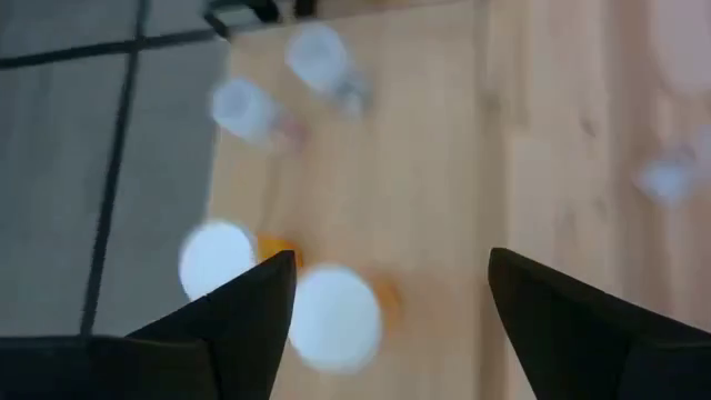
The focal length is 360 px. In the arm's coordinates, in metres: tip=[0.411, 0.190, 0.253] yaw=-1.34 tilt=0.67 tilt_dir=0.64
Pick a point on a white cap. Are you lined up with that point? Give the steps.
White cap: pixel (218, 257)
Spot straight below the gripper: (434, 281)
Gap right in the image ≈ -0.099 m
Gap up in the image ≈ 0.011 m
Image right, in the arm's axes = (cos(yaw), sin(yaw)) = (cos(-1.34), sin(-1.34)) = (0.229, -0.973)
Image up, in the arm's axes = (-sin(yaw), cos(yaw)) = (0.973, 0.229)
Move = gap right × image right + gap up × image up = -0.099 × (0.229, -0.973) + 0.011 × (0.973, 0.229) = (-0.012, 0.099) m
Target = tip + move = (0.411, 0.190) + (-0.012, 0.099) = (0.399, 0.289) m
Length of the move = √((-0.012)² + 0.099²) = 0.100 m
Lined up (within 0.02 m)? 0.100 ≥ 0.02, so no
